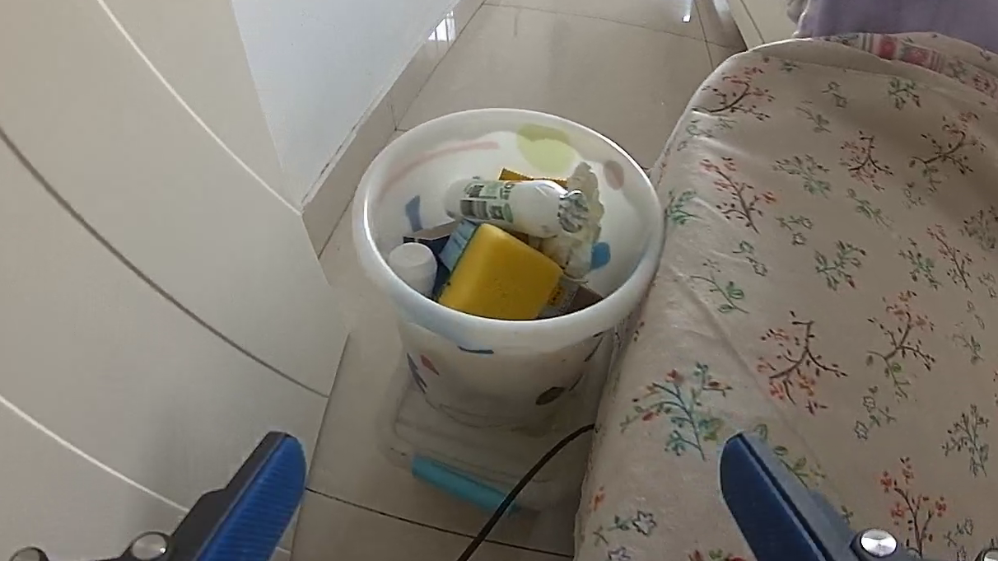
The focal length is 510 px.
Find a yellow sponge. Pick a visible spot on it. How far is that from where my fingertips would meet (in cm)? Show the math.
Where the fingertips would meet: pixel (510, 429), depth ≈ 13.1 cm
Yellow sponge: pixel (500, 273), depth ≈ 30.8 cm
Forward = object depth - fingertip depth = 30.8 - 13.1 = 17.7 cm
Right of the fingertips ≈ -0.7 cm
Down from the fingertips ≈ -4.9 cm
Straight-line distance = √(forward² + right² + down²) = √(17.7² + (-0.7)² + (-4.9)²) = 18.4 cm
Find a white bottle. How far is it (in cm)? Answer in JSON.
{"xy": [512, 203], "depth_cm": 32.1}
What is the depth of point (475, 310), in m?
0.304
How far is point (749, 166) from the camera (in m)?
0.307
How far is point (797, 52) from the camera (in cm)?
33.5
